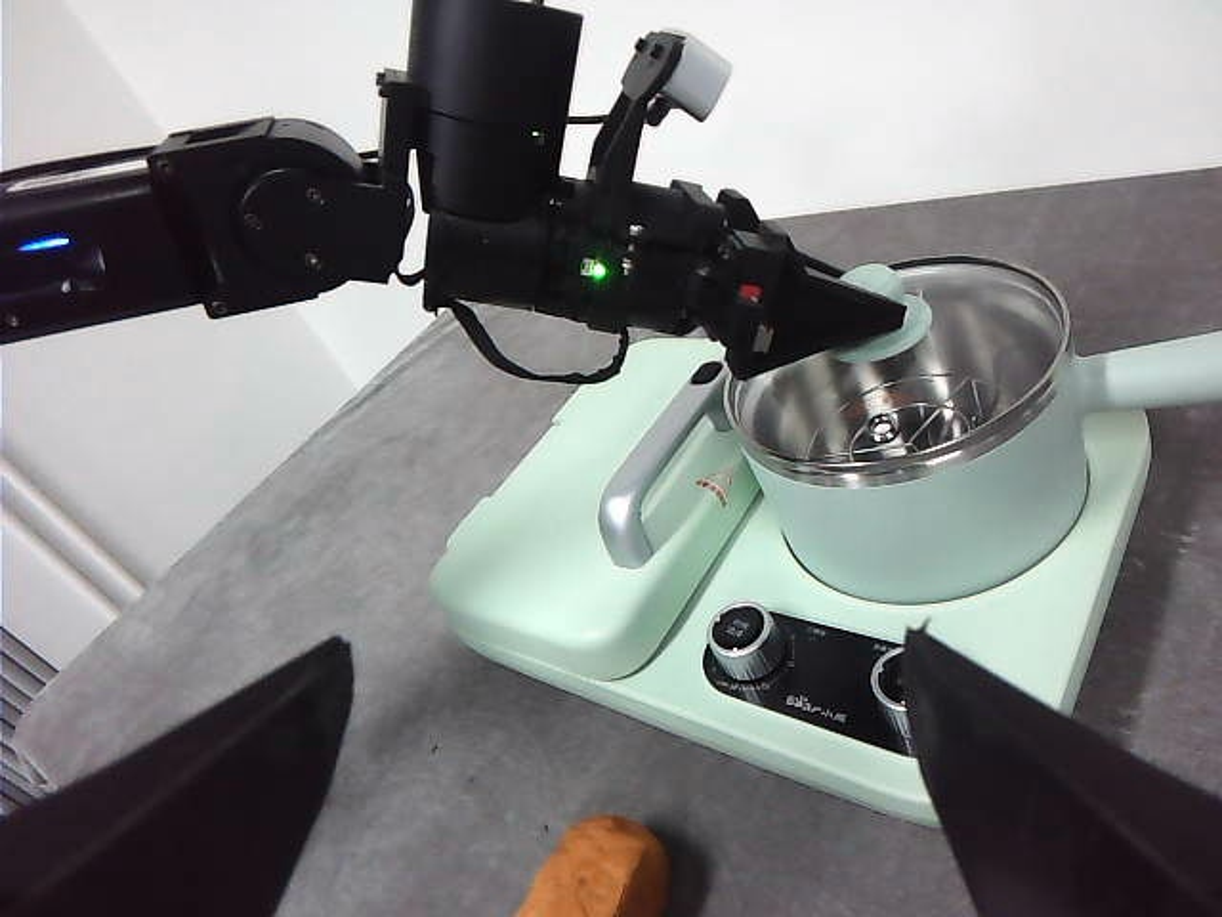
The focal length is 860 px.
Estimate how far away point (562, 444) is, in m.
0.58
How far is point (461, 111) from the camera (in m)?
0.31
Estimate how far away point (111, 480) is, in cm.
149.5
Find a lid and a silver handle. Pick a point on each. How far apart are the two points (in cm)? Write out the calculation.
Lid: at (867, 415), depth ≈ 40.4 cm
Silver handle: at (621, 524), depth ≈ 44.7 cm
Gap across the image ≈ 12.8 cm
Depth gap = 44.7 - 40.4 = 4.3 cm
Distance = √(gap across the image² + depth gap²) = √(12.8² + 4.3²) = 13.5 cm
